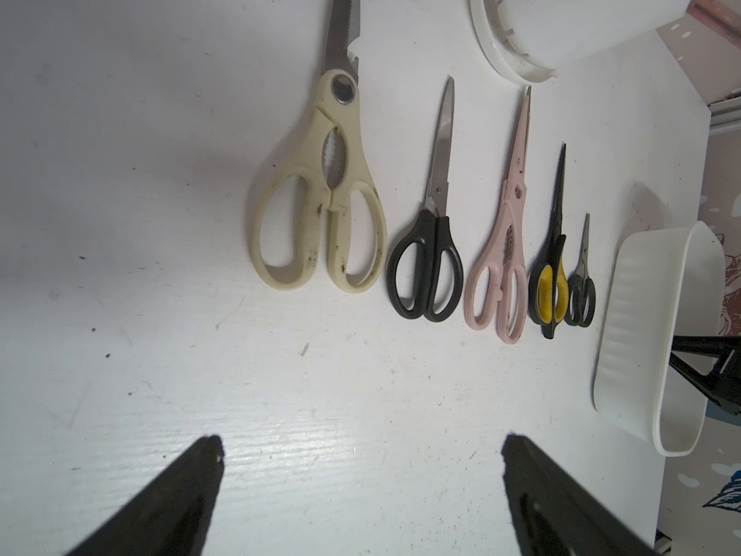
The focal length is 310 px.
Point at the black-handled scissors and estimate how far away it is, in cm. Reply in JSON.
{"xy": [580, 311], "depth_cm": 34.0}
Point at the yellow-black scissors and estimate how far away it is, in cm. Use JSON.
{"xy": [549, 292], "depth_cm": 29.9}
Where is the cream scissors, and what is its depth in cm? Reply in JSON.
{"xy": [336, 103], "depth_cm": 17.8}
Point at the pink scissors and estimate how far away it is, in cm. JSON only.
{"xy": [503, 253], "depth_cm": 27.4}
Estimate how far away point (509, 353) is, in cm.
29.1
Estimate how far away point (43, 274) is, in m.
0.129
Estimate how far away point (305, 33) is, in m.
0.179
